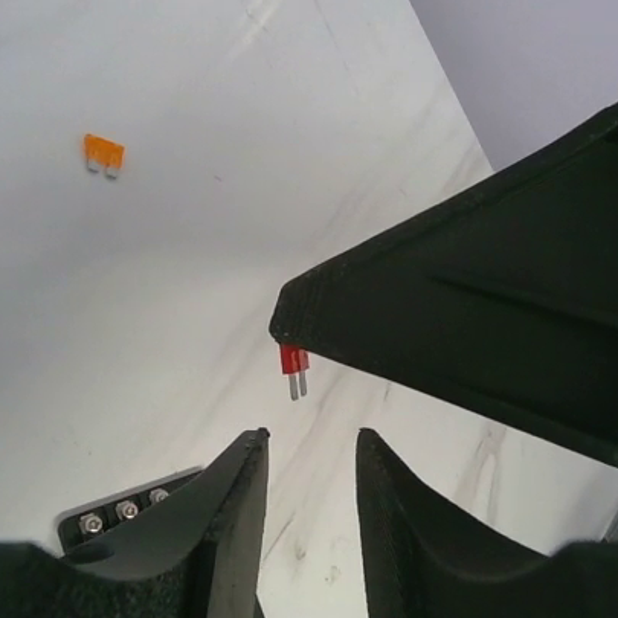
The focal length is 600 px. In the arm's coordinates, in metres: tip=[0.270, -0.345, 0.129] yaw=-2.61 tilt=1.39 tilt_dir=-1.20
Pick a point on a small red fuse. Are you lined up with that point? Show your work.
Small red fuse: at (292, 356)
Spot straight below the gripper: (286, 437)
Gap right in the picture ≈ -0.010 m
Gap up in the picture ≈ 0.015 m
Picture right, in the arm's axes = (cos(yaw), sin(yaw)) = (cos(-2.61), sin(-2.61)) = (-0.862, -0.507)
Picture up, in the arm's axes = (-sin(yaw), cos(yaw)) = (0.507, -0.862)
Move = gap right × picture right + gap up × picture up = -0.010 × (-0.862, -0.507) + 0.015 × (0.507, -0.862) = (0.016, -0.008) m
Target = tip + move = (0.270, -0.345) + (0.016, -0.008) = (0.286, -0.353) m
Distance to move = √(0.016² + (-0.008)²) = 0.018 m
Lined up (within 0.02 m)? 0.018 < 0.02, so yes
